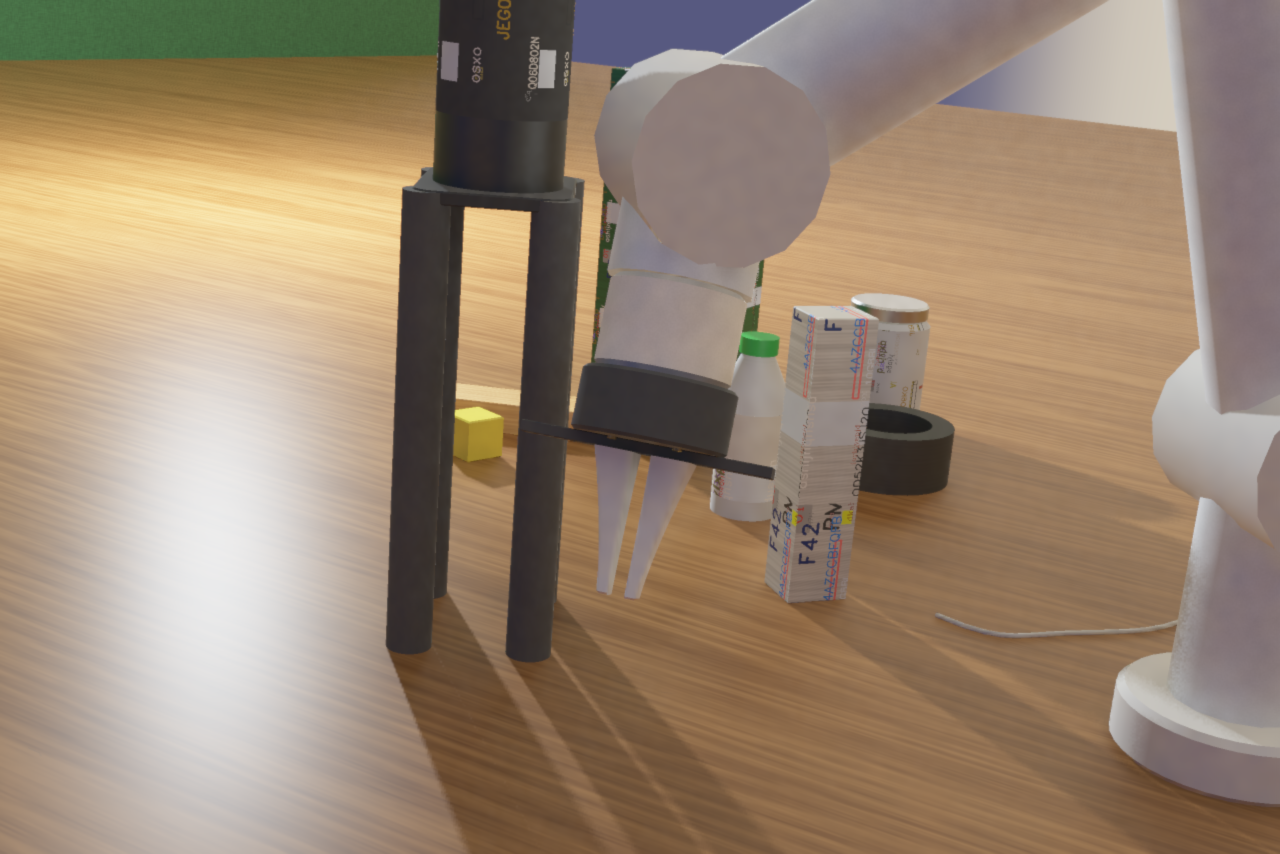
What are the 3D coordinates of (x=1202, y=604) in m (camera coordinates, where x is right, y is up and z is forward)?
(0.307, -0.097, 0.879)

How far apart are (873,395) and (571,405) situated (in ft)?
0.944

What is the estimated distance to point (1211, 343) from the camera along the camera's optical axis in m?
0.839

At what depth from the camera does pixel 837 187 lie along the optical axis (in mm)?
3285

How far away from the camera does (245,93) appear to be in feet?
13.899

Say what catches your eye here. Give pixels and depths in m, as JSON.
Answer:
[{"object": "box", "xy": [820, 452], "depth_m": 1.061}]

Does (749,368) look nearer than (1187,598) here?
No

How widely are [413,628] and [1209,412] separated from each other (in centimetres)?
46.7

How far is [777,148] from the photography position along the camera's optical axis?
781 mm

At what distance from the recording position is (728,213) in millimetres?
785

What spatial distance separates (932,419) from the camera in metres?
1.393

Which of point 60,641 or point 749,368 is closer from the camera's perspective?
point 60,641

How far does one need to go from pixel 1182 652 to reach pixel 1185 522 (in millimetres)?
457

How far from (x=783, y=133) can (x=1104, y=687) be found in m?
0.430

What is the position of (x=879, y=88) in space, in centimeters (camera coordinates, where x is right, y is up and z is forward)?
(11.6, 16.4, 77.9)

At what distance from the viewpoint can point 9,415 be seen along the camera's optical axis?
136.0 cm

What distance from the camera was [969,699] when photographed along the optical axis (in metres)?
0.963

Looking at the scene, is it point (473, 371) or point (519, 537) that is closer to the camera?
point (519, 537)
